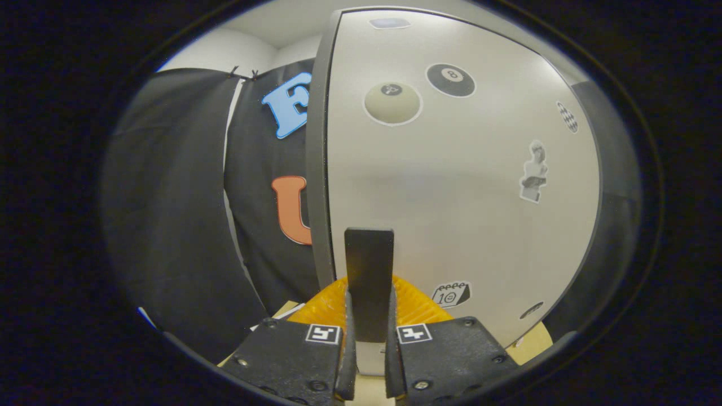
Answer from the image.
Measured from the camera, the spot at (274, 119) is 71 cm away.
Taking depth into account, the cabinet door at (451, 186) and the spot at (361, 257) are 11 cm apart.
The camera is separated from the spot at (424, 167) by 15 cm.
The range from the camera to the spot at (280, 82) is 67 cm.
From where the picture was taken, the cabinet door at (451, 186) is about 15 cm away.
